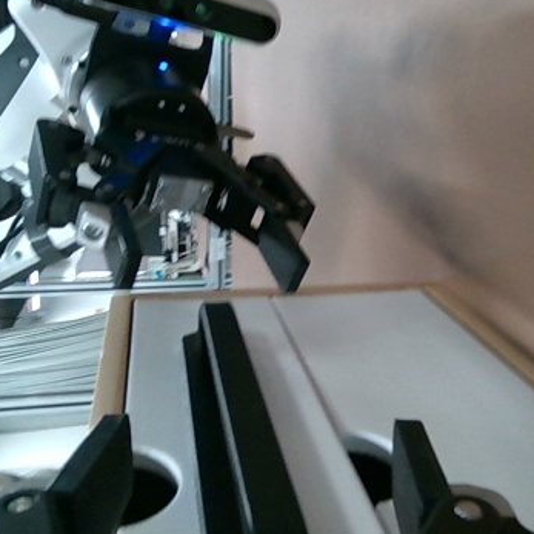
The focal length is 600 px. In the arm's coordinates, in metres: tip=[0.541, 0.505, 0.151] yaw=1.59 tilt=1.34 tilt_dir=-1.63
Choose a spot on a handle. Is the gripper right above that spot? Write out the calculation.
Handle: pixel (246, 448)
Spot straight below the gripper: (264, 442)
Error right in the image ~ -0.003 m
Error up in the image ~ -0.002 m
Image right, in the arm's axes = (cos(yaw), sin(yaw)) = (cos(1.59), sin(1.59)) = (-0.019, 1.000)
Image up, in the arm's axes = (-sin(yaw), cos(yaw)) = (-1.000, -0.019)
Move = error right * image right + error up * image up = -0.003 * (-0.019, 1.000) + (-0.002) * (-1.000, -0.019) = (0.002, -0.003) m
New position = tip + move = (0.541, 0.505) + (0.002, -0.003) = (0.543, 0.502) m
Length of the move = sqrt(0.002**2 + (-0.003)**2) = 0.004 m
Lined up (within 0.02 m)? 0.004 < 0.02, so yes
